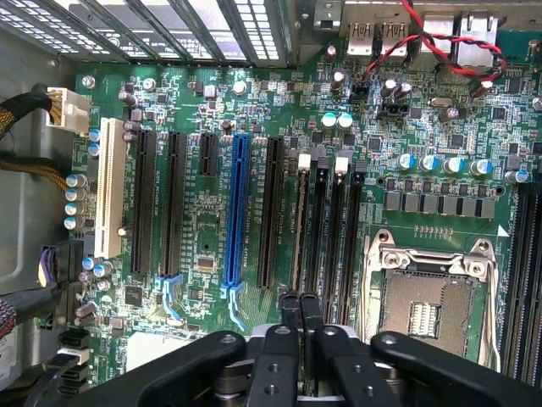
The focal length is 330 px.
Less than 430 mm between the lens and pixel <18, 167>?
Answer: yes
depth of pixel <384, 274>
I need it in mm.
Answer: 196
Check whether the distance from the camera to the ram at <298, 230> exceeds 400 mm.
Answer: no
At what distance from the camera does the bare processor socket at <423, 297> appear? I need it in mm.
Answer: 194
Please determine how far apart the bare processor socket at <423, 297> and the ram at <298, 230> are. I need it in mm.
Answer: 83
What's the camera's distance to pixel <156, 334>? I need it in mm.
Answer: 218
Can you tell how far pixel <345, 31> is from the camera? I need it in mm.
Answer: 182
